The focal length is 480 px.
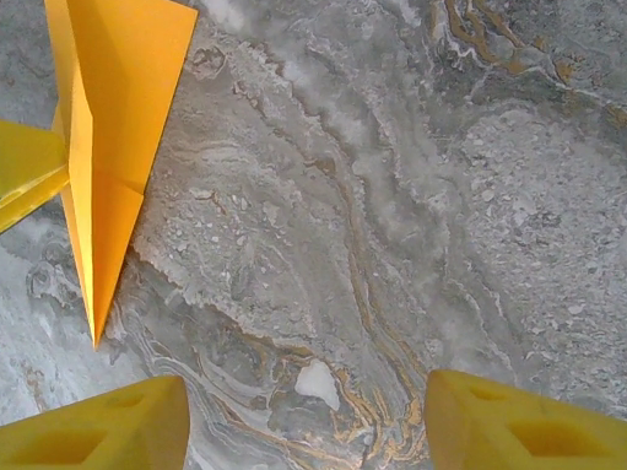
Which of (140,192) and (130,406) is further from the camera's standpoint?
(140,192)

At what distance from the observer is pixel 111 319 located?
271mm

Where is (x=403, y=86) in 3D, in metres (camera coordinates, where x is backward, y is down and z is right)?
(-0.183, -0.057, 0.034)

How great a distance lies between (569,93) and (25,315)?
0.34 metres

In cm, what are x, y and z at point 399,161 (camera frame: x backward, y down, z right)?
(-18.4, -2.8, 3.3)

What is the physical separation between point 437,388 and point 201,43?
0.21 meters

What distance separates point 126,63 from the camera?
24.0 cm

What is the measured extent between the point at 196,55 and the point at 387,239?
0.14 meters

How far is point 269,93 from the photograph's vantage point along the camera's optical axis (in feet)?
0.70

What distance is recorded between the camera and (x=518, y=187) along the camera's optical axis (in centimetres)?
16.3

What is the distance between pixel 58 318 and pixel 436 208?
24.6cm

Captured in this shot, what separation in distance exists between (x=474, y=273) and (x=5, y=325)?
1.045 feet

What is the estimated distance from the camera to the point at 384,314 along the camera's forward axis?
0.617 ft

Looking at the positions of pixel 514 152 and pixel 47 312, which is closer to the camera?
pixel 514 152

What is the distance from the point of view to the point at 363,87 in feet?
0.63

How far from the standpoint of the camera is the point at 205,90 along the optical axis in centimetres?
23.4

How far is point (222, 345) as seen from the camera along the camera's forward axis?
0.23 m

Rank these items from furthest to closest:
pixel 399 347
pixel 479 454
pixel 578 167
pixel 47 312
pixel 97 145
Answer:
pixel 47 312 → pixel 97 145 → pixel 399 347 → pixel 578 167 → pixel 479 454

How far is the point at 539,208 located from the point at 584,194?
1.4 centimetres

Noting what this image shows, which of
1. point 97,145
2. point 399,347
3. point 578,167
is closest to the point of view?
point 578,167

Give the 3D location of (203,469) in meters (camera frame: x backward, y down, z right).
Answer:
(-0.237, 0.115, -0.054)

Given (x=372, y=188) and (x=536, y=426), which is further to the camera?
(x=372, y=188)

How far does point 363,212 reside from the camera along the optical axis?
19.2 centimetres
